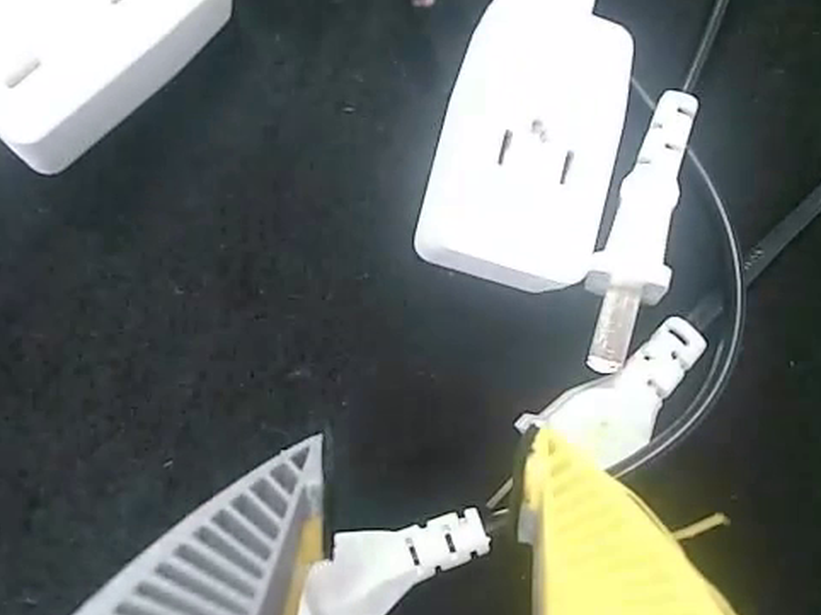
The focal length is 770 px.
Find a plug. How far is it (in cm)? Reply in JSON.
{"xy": [520, 181], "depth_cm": 13.9}
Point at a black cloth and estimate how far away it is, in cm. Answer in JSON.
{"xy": [114, 331], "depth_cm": 14.8}
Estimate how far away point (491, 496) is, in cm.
15.5
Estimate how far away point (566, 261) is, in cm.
13.9
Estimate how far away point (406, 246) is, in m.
0.153
